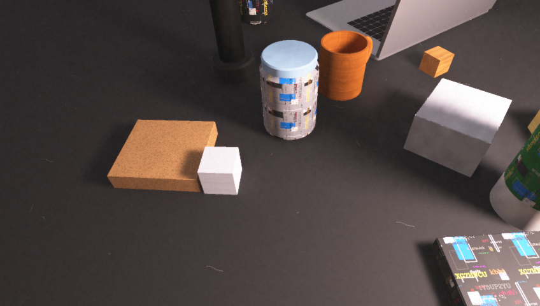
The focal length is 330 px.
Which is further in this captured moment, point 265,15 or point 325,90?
point 265,15

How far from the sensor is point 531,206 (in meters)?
0.363

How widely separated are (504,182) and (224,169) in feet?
1.098

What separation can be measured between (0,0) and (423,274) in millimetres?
1257

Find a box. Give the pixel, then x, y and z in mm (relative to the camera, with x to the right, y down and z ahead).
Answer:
(456,125), at (238, -34, 421)

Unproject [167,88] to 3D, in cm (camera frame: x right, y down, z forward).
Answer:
(-19.1, -12.1, 61.9)

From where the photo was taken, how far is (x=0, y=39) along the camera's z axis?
788 millimetres

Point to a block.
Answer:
(220, 170)

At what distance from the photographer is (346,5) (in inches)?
31.27

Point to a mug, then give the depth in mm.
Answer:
(342, 67), 521 mm

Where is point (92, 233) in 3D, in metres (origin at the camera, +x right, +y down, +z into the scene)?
(-0.222, 0.100, 0.415)

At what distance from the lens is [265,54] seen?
44.2 centimetres

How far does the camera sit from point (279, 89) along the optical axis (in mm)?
437

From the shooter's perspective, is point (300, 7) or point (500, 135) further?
point (300, 7)

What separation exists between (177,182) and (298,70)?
21.4 cm

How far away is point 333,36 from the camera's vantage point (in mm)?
558

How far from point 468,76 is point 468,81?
0.014 m

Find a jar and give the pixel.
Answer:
[289, 88]

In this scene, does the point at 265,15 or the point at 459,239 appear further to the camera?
the point at 265,15

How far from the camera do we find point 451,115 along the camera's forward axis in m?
0.435

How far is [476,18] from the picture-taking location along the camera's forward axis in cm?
74.2
